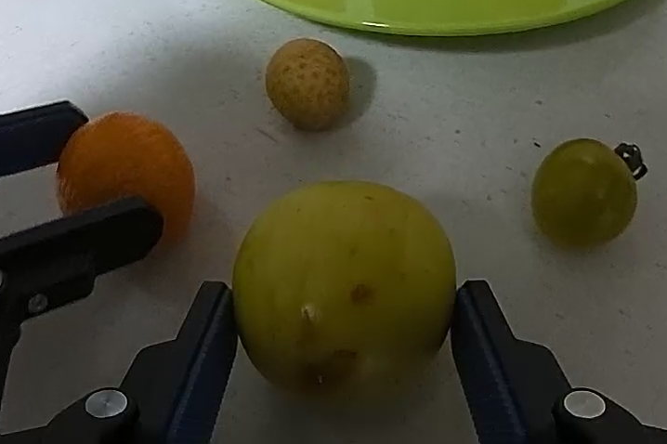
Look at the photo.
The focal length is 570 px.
Input: Pretend the robot grabs the small orange near column 115, row 157 and brings it to the big yellow-green fruit near column 343, row 274. Does the gripper carry it left or right in the frame?
Output: right
Input: Image-space vertical direction needed to move the big yellow-green fruit near column 343, row 274 onto the small orange near column 115, row 157: up or down?
Output: up
Input: With fingers that open to 0.06m, is the big yellow-green fruit near column 343, row 274 too wide for the gripper to close around it? (yes/no)
Output: No.
